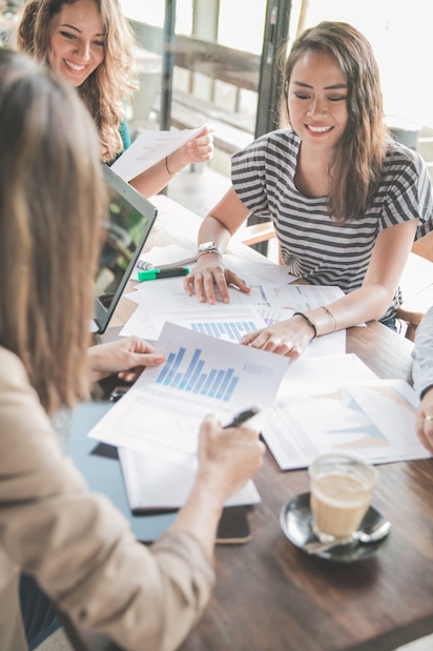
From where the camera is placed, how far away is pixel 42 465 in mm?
630

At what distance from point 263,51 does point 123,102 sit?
1166mm

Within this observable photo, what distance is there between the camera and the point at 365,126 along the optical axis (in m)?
1.60

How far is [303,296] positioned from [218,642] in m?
0.95

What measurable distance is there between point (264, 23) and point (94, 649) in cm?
313

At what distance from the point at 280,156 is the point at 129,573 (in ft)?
4.66

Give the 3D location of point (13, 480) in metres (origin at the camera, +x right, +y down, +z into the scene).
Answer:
(-0.20, 0.15, 0.62)

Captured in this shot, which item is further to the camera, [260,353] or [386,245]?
[386,245]

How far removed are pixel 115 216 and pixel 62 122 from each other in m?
0.65

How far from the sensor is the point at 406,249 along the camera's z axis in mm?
1604

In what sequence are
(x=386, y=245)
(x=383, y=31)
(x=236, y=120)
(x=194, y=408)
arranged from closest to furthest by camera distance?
(x=194, y=408)
(x=386, y=245)
(x=383, y=31)
(x=236, y=120)

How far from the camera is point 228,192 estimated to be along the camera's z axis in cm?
191

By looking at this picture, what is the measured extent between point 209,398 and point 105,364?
201 mm

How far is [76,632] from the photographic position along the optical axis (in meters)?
0.70

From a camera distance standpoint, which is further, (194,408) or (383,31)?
(383,31)

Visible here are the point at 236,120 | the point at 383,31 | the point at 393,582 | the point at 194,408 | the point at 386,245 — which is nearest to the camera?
the point at 393,582

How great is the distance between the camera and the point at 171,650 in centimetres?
65

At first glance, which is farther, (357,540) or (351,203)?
(351,203)

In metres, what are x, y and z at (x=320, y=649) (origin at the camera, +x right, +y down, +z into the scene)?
(0.11, 0.34, 0.67)

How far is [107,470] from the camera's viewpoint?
0.91 m

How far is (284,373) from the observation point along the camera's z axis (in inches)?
44.9

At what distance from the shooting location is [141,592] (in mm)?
636

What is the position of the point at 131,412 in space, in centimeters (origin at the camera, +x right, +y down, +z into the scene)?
(-13, 14, 102)
